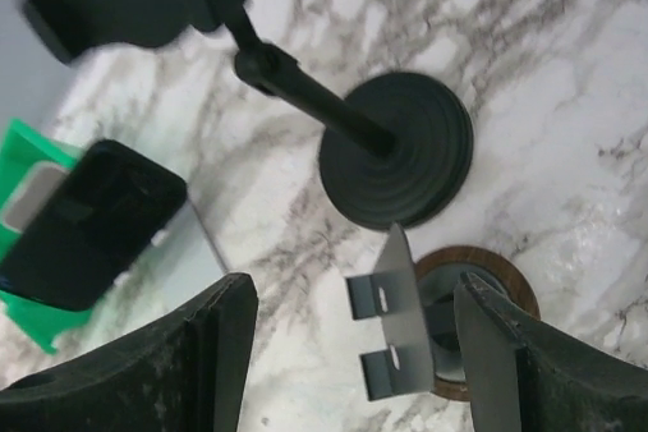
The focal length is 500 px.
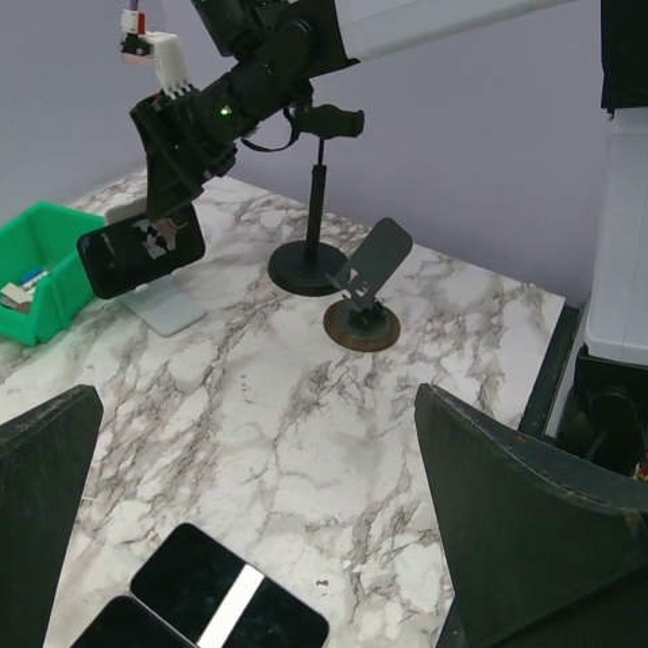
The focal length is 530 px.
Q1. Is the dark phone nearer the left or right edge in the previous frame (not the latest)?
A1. left

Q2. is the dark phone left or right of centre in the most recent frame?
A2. left

